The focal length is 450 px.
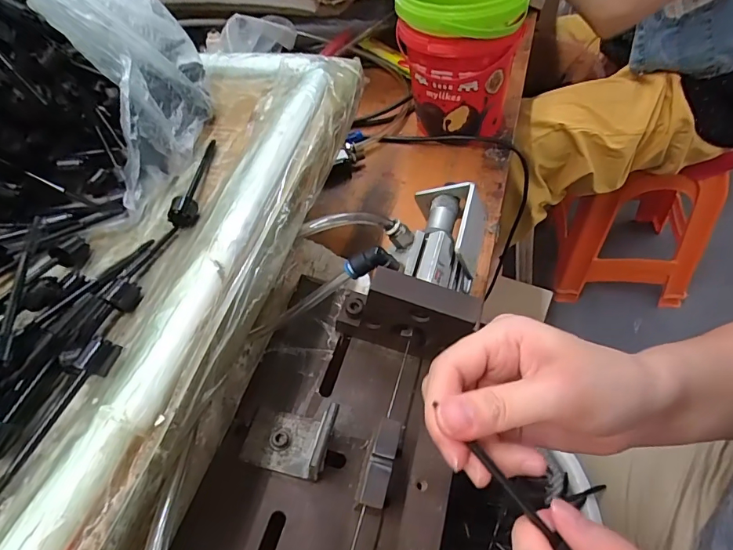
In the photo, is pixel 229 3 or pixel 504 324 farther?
pixel 229 3

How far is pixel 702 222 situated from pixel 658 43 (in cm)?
46.7

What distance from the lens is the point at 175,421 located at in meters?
0.218

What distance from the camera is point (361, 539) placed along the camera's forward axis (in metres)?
0.262

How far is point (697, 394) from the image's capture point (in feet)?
0.725

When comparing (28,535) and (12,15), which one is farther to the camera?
(12,15)

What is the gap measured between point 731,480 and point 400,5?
1.758 ft

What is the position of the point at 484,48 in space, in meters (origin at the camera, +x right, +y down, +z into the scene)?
(0.119, -0.222, 0.434)

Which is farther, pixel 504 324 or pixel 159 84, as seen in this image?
pixel 159 84

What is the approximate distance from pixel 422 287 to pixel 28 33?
303 millimetres

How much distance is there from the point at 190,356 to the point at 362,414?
12.5 centimetres

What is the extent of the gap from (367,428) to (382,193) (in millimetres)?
281

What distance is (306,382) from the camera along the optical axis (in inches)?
12.26

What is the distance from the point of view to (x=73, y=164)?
0.325 meters

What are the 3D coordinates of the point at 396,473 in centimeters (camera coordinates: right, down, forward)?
(2.1, 12.9, 28.7)

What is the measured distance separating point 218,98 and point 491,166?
0.292 m

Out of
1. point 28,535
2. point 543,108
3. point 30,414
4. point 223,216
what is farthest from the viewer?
point 543,108

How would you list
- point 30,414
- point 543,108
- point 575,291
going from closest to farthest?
1. point 30,414
2. point 543,108
3. point 575,291

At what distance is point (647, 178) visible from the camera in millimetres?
867

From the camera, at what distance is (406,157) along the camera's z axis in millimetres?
537

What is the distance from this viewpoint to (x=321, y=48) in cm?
71.9

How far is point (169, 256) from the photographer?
11.18 inches

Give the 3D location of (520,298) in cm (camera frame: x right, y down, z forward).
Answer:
(36.9, 5.8, 102.7)
